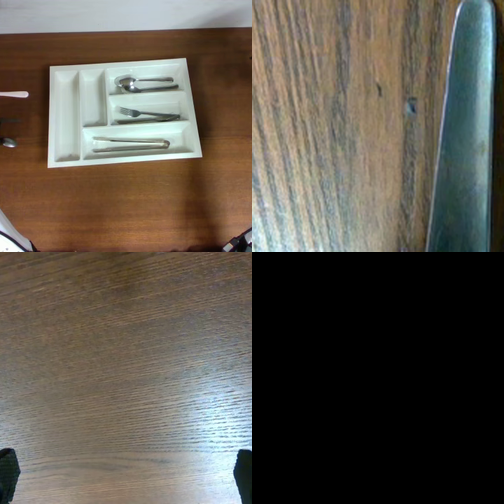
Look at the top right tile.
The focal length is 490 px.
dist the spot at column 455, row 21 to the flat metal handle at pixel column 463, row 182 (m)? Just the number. 0.025
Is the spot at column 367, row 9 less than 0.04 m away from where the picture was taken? No.
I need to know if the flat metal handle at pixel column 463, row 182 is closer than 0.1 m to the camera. Yes.
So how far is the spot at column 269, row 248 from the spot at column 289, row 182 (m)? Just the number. 0.014
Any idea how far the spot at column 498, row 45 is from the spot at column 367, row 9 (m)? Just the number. 0.020
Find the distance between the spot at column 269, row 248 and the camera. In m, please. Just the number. 0.091
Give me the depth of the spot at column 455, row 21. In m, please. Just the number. 0.073
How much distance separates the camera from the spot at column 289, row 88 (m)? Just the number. 0.081
